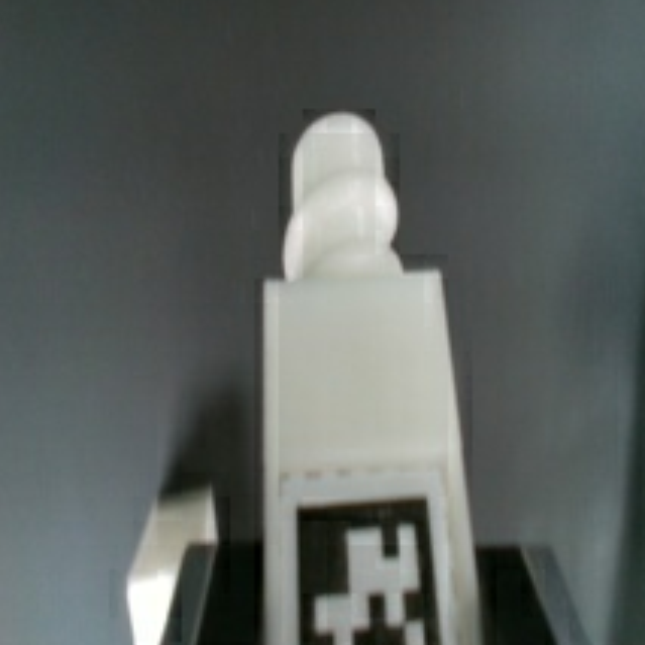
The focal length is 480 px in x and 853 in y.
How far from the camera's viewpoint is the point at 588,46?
15.6 centimetres

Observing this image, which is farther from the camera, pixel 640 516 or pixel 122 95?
pixel 640 516

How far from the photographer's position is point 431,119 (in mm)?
158

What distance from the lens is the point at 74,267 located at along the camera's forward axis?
15.9cm

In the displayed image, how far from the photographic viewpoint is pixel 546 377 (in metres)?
0.17

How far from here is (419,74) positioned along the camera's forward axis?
0.15m

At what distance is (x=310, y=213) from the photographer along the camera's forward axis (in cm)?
8.5

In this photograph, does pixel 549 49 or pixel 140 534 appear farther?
pixel 140 534

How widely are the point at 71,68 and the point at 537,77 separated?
14.9 centimetres

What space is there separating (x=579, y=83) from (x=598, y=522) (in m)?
0.10

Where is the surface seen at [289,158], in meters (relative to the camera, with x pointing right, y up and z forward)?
(-0.011, 0.030, 0.157)

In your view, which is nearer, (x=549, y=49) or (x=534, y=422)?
(x=549, y=49)

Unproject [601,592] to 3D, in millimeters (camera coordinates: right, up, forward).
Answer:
(112, -61, 190)

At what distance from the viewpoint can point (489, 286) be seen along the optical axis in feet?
0.55

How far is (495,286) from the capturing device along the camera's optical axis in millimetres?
167

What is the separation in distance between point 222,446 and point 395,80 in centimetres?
9.3

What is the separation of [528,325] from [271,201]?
0.09 m

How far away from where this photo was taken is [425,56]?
15.4 centimetres

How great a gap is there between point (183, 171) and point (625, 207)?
0.15 meters

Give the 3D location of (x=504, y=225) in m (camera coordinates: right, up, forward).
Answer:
(0.063, 0.019, 0.164)

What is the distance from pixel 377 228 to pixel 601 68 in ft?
0.38
